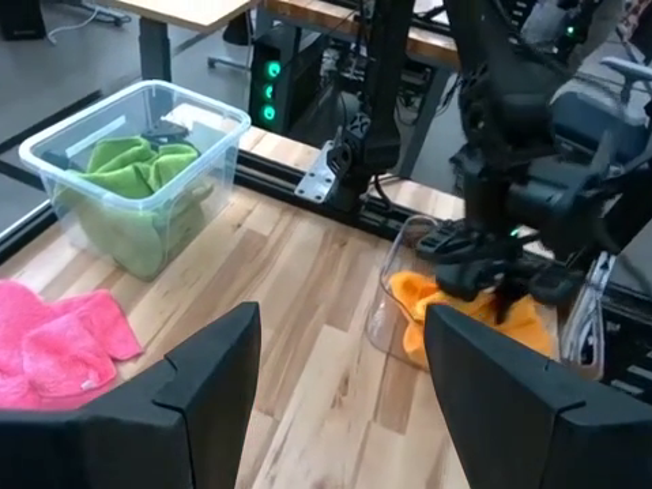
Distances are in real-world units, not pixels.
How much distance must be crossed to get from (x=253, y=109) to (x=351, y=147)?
184.5cm

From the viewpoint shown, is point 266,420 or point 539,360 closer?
point 539,360

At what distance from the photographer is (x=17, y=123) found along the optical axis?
2217mm

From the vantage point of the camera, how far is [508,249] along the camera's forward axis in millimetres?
477

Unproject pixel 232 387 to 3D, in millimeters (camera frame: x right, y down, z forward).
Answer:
(-17, 25, 77)

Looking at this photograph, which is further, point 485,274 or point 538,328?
point 538,328

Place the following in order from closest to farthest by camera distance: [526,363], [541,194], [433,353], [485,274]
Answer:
1. [526,363]
2. [433,353]
3. [541,194]
4. [485,274]

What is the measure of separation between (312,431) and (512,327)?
271mm

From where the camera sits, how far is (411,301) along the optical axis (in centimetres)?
52.3

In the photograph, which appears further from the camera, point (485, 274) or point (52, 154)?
point (52, 154)

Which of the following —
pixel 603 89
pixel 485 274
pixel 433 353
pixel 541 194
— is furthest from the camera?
pixel 603 89

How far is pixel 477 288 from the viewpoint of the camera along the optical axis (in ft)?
1.50

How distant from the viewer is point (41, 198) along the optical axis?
1.86 meters

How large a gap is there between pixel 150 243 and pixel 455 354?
0.50 m

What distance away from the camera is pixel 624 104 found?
77.04 inches

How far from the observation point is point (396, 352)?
56.7 centimetres

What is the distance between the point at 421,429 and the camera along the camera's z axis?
501 mm

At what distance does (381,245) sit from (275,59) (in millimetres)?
1723

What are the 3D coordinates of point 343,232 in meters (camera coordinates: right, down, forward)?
(0.028, -0.020, 0.719)

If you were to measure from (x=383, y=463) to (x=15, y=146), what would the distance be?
93.06 inches

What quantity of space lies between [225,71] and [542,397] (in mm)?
3355

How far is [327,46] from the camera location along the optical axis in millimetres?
2495

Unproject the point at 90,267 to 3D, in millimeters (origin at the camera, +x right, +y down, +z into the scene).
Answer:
(-315, 31, 573)
